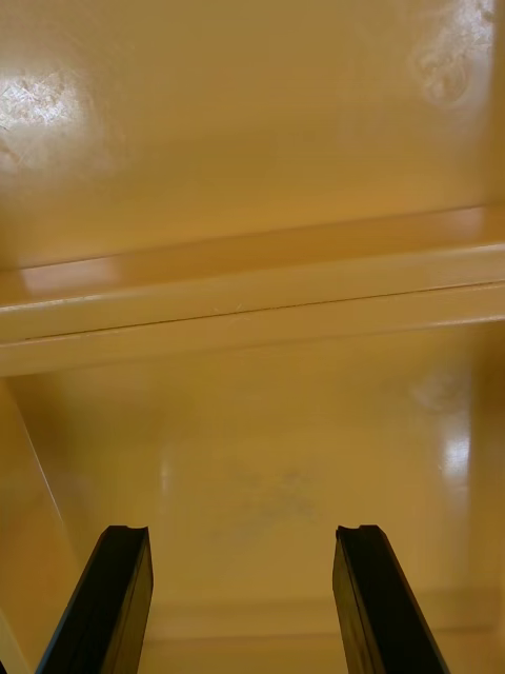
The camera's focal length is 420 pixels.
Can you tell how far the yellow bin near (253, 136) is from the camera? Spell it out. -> Eight inches.
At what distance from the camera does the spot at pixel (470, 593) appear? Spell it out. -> Twelve inches.
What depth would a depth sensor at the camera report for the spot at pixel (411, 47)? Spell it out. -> Seven inches.
